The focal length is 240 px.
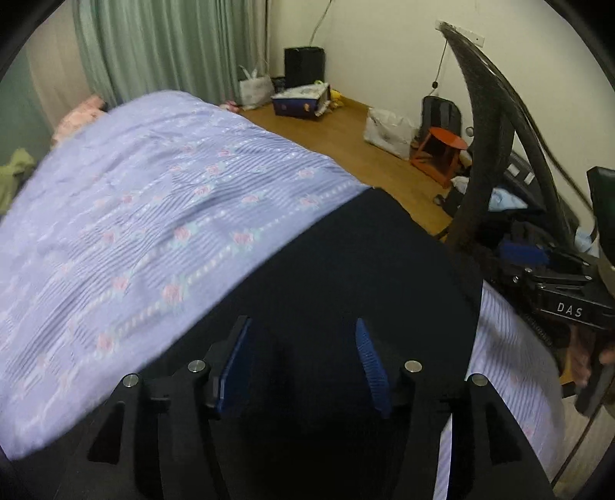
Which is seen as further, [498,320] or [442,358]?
[498,320]

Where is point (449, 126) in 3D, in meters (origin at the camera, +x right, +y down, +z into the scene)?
(0.870, -0.813, 1.050)

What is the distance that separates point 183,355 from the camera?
15.3 cm

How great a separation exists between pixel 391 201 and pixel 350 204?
2.52 inches

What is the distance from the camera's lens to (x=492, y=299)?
0.691 feet

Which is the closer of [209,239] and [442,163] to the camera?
[209,239]

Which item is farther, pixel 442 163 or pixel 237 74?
pixel 237 74

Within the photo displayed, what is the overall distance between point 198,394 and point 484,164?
14.65 inches

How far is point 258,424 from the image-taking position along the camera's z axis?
0.430ft

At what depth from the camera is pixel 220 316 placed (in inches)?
6.88

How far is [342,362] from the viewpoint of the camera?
0.525ft

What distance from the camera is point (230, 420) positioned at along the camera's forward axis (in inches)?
5.13

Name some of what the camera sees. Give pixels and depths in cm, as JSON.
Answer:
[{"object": "box", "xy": [301, 101], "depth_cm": 139.6}, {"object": "lilac flowered cover", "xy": [134, 192], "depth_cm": 26.4}, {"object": "wooden floor", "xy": [365, 146], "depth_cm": 132.0}, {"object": "orange stool", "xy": [441, 152], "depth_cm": 119.3}]

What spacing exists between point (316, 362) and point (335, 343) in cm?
2.1

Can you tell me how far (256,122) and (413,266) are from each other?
169.6cm

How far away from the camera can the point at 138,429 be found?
0.043m

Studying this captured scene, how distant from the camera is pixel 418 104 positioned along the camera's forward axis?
123.8 cm

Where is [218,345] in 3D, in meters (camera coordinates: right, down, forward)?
(-0.036, 0.035, 0.090)
